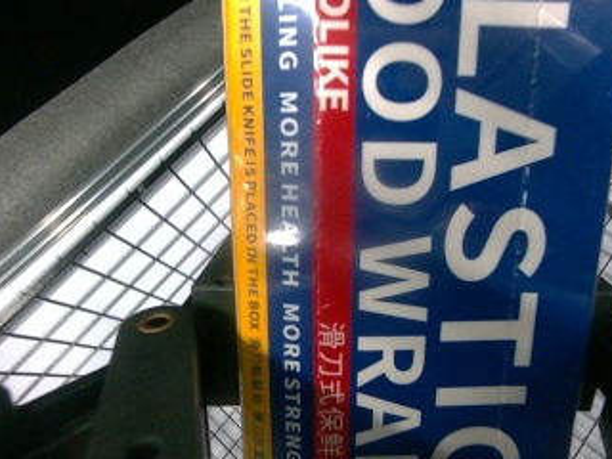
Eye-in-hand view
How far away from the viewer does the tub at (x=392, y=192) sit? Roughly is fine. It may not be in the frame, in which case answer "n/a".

n/a

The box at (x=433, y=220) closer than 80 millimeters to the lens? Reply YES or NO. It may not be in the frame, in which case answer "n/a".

YES

